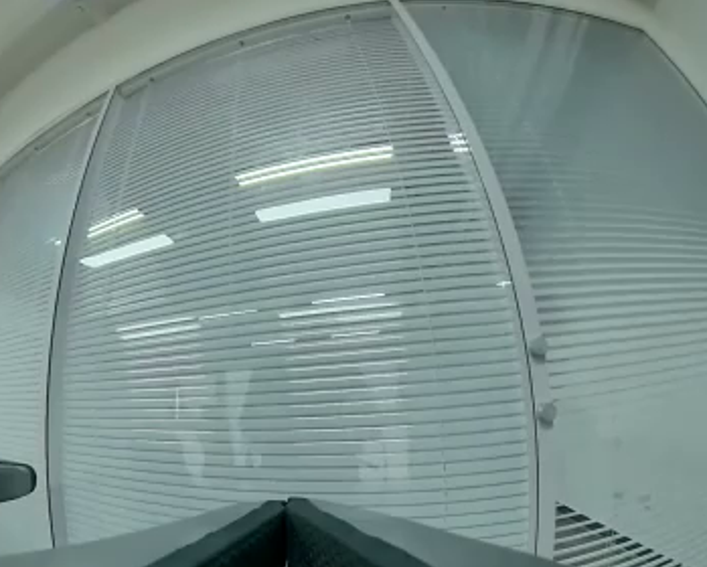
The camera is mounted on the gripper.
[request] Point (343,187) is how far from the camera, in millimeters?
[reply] Around 681 mm
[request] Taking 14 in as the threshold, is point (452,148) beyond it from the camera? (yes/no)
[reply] Yes
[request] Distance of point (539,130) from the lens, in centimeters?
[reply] Around 72.2 cm
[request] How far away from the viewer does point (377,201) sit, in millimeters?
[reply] Around 660 mm
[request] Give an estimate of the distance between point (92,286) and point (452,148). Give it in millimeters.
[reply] Around 970 mm
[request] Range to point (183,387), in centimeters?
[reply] Around 53.4 cm
